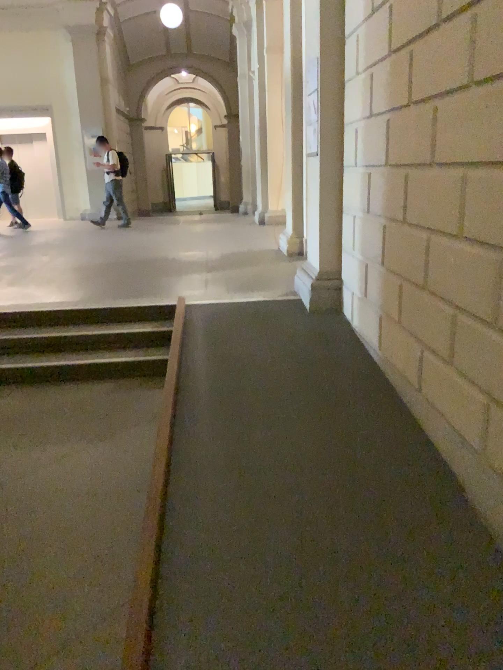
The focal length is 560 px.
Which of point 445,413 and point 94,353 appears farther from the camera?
point 94,353

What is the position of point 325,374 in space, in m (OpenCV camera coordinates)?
(0.45, 0.28, 3.36)

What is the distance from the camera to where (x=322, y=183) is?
4.50m

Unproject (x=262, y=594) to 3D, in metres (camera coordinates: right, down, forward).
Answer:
(0.04, 0.88, 1.85)

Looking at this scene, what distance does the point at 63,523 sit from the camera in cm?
246

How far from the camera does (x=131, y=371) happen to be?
4250mm

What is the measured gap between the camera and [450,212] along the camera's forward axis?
90.8 inches

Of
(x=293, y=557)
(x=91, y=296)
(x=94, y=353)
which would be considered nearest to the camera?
(x=293, y=557)

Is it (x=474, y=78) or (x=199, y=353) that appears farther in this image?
(x=199, y=353)

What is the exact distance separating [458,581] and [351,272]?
8.14 ft

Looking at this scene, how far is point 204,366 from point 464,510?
179cm

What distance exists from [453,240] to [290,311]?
85.6 inches

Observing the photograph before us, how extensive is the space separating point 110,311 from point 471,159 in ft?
10.7

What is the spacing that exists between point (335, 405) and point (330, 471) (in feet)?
1.93

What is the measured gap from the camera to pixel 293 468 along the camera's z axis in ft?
8.18

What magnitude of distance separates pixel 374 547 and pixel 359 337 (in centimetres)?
194

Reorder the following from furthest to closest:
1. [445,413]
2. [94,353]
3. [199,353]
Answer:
1. [94,353]
2. [199,353]
3. [445,413]

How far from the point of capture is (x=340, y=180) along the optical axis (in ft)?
13.7

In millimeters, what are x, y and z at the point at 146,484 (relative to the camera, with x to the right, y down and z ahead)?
(-507, 766, 2736)

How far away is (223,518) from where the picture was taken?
2.20 metres

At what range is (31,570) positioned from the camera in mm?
2166

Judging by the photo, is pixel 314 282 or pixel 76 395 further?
pixel 314 282

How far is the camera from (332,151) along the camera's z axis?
4.28 meters
